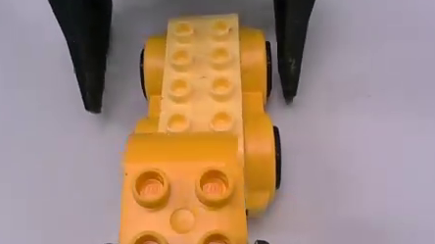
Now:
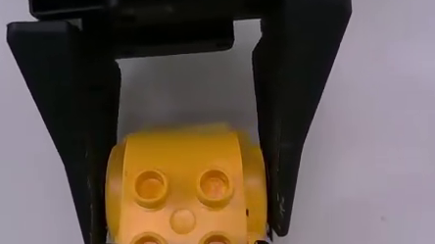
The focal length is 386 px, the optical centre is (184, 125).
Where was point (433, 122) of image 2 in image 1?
[410, 31]
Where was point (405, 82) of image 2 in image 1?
[389, 4]
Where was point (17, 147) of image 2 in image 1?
hidden
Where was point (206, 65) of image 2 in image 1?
out of view
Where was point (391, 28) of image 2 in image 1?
out of view
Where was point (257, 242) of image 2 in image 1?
on the gripper
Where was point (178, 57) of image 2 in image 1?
out of view
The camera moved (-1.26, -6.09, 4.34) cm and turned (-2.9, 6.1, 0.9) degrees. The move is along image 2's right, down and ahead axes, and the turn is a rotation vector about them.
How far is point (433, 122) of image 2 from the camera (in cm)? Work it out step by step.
In image 1: (410, 31)
Lens distortion: small
Corrected for the turn = (410, 31) rotated by (2.9, -6.1, -0.9) degrees = (359, 13)
Shift in y = 13 - 122 = -109 px
Pixels from centre = 13 - 125 = -112 px
Depth = (focal length * move down - pixels from centre * move ahead) / shift = (386 * (-6.09) - (-112) * 4.34) / (-109) = (-2350.74 - (-486.08)) / (-109) = -1864.66 / (-109) = 17.1 cm
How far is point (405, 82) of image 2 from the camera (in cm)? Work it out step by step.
In image 1: (389, 4)
Lens distortion: small
Corrected for the turn = (389, 4) rotated by (2.9, -6.1, -0.9) degrees = (340, -14)
Shift in y = -14 - 82 = -96 px
Pixels from centre = -14 - 125 = -139 px
Depth = (focal length * move down - pixels from centre * move ahead) / shift = (386 * (-6.09) - (-139) * 4.34) / (-96) = (-2350.74 - (-603.26)) / (-96) = -1747.48 / (-96) = 18.2 cm
